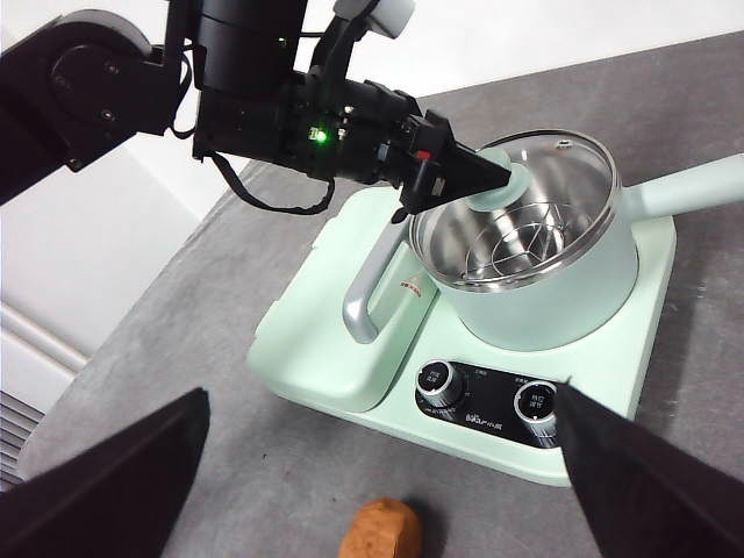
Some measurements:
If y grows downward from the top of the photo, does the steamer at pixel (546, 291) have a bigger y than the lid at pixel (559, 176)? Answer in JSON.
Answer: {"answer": "yes"}
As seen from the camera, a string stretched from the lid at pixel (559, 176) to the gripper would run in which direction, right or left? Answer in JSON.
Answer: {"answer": "left"}
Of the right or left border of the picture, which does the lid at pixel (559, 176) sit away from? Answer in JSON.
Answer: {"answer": "left"}
